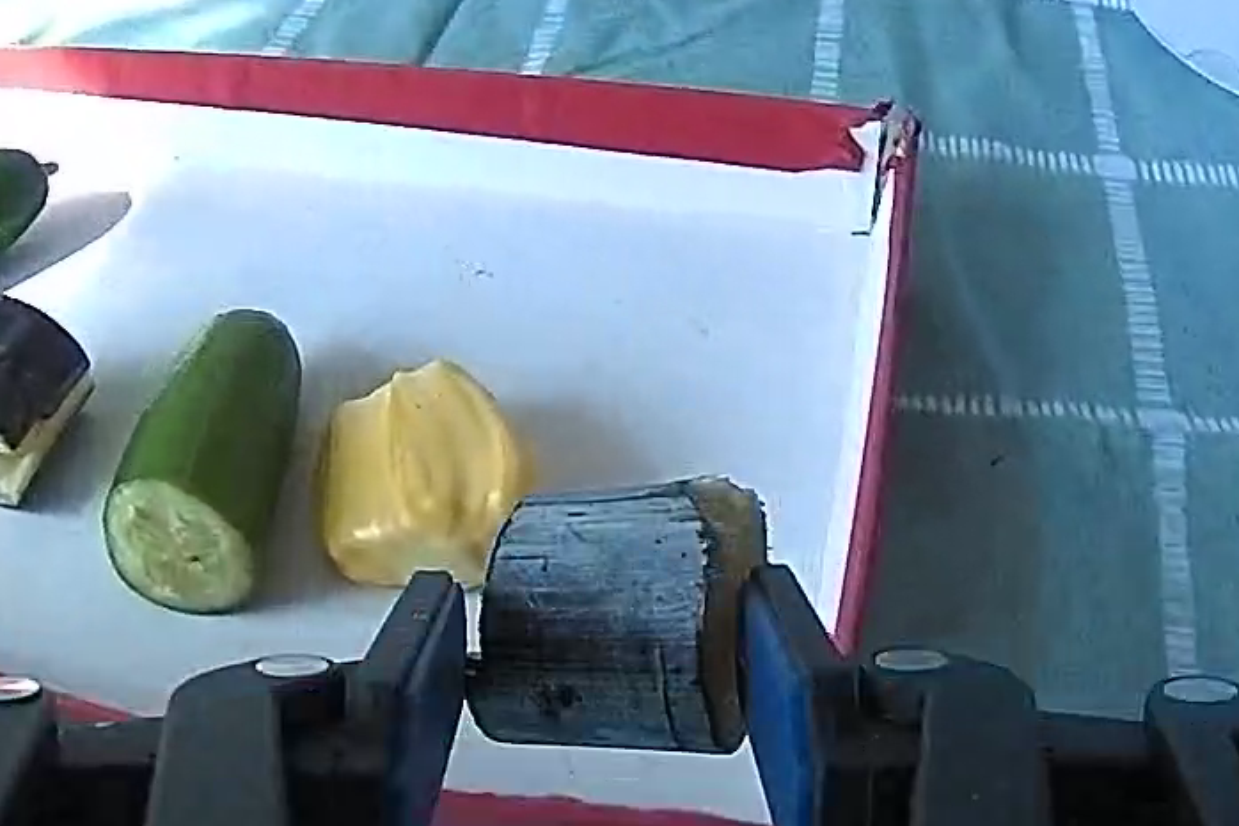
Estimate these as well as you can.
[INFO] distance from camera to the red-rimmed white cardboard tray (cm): 32.7
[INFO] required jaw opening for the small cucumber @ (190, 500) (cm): 3.2
